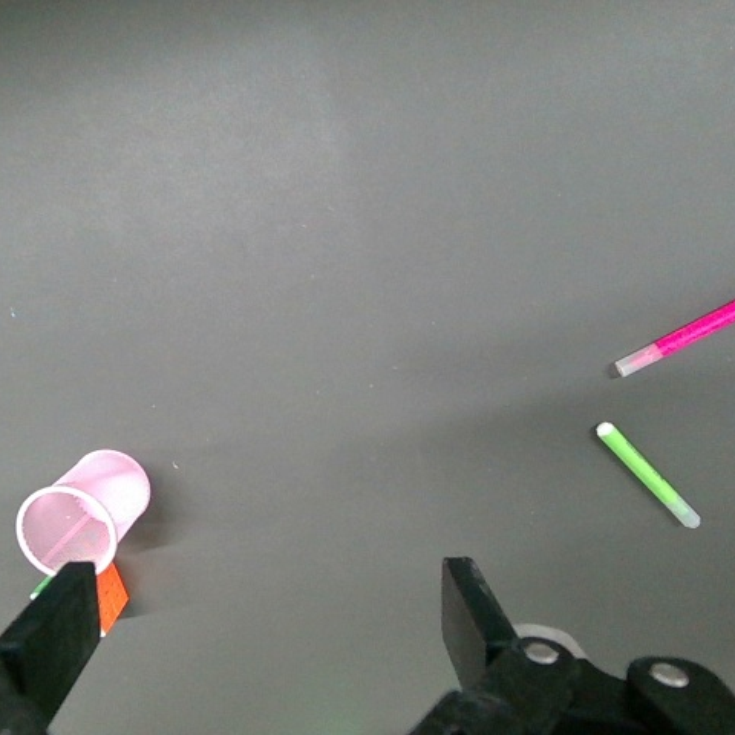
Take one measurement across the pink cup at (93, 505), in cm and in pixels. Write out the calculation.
Physical size ≈ 12.7 cm
Opposite edges: (34, 565), (137, 462)
Apparent size = √((137 - 34)² + (565 - 462)²) = 146 px
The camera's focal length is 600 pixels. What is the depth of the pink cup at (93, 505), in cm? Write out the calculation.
Depth = focal length × physical size / apparent size = 600 × 12.7 / 146 = 52.2 cm
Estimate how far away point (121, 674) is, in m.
0.66
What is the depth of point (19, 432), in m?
0.59
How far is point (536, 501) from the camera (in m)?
0.56
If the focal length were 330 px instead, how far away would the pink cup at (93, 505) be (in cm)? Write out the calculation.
Depth = focal length × physical size / apparent size = 330 × 12.7 / 146 = 28.7 cm
